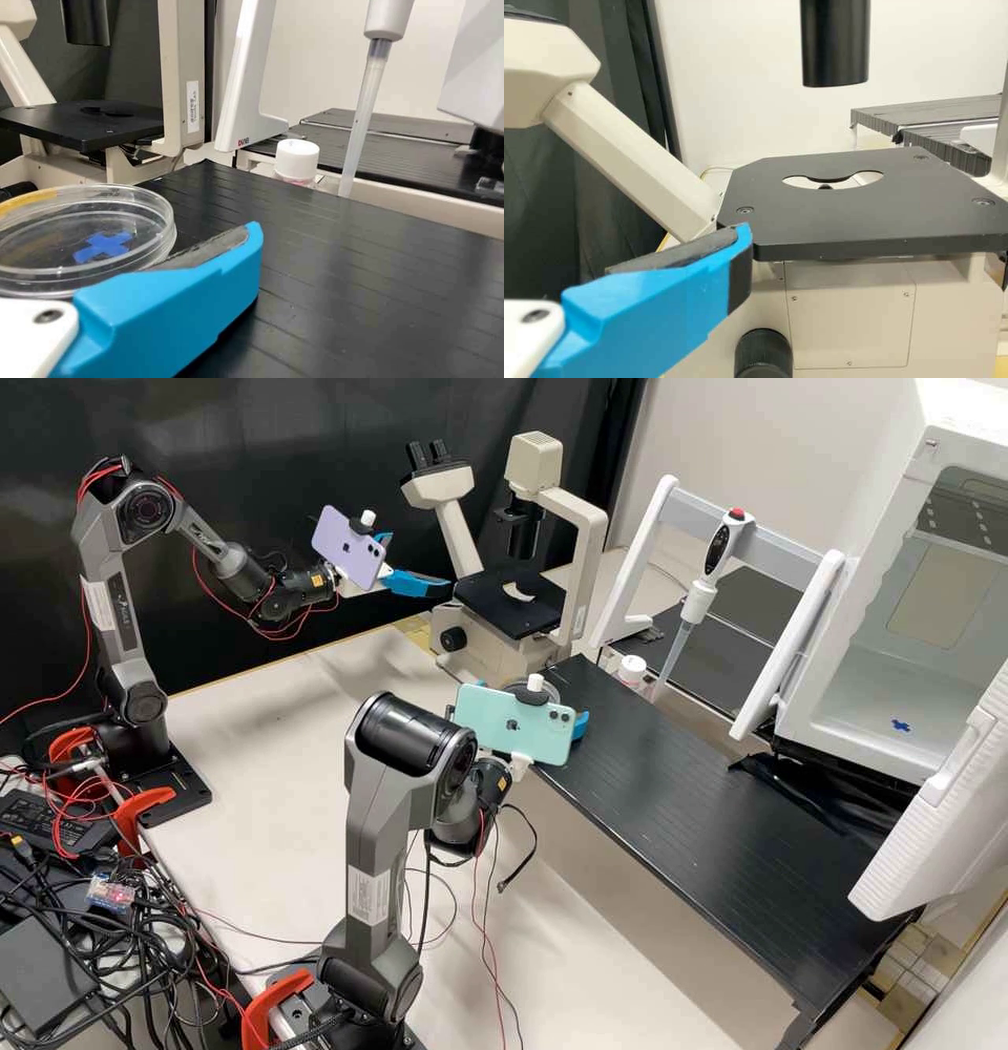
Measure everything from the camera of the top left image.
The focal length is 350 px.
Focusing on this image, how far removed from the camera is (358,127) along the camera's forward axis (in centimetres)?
31.6
